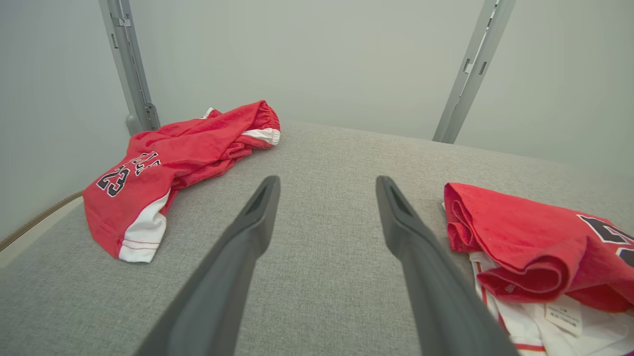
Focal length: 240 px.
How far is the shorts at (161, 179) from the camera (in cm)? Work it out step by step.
Actual span ≈ 23.2 cm
Opposite edges: (95, 241), (242, 105)
Apparent span = √((242 - 95)² + (241 - 105)²) = 200 px
Depth = focal length × actual span / apparent span = 240 × 23.2 / 200 = 27.8 cm
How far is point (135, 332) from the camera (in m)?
0.166
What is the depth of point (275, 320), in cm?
18.1
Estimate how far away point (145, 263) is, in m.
0.206
